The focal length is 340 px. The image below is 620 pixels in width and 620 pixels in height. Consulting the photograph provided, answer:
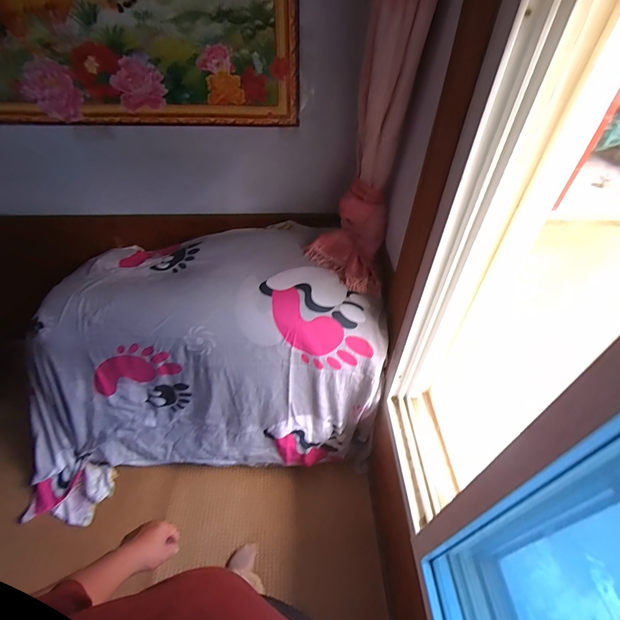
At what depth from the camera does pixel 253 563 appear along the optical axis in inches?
43.47

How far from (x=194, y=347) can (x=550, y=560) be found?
1971mm

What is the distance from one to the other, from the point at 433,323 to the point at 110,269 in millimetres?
1085

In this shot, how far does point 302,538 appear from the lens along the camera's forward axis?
123.5 cm

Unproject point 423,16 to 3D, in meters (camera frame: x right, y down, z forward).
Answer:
(0.224, -0.578, 0.661)

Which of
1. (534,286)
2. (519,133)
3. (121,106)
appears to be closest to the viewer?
(519,133)

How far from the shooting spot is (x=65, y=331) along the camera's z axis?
1.021 metres

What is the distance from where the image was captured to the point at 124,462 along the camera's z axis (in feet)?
4.118

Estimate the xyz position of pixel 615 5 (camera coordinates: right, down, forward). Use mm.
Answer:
(435, -433, 477)

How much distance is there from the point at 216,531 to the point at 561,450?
46.10 inches

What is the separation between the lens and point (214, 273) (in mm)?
1065

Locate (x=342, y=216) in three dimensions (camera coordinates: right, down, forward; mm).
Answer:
(106, -302, 1083)

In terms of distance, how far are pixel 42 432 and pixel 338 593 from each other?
1175 mm

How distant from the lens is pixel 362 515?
1242 mm

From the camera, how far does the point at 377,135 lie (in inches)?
33.34

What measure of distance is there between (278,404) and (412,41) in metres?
1.003

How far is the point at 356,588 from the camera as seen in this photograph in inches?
44.76

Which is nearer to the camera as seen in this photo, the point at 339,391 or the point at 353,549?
the point at 339,391

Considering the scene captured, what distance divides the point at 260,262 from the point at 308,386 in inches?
16.55

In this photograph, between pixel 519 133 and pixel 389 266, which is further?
pixel 389 266

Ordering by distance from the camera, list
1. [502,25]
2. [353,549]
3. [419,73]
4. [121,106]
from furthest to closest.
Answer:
[353,549] > [121,106] > [419,73] > [502,25]

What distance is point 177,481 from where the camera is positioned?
4.190 ft

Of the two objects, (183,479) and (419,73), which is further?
(183,479)
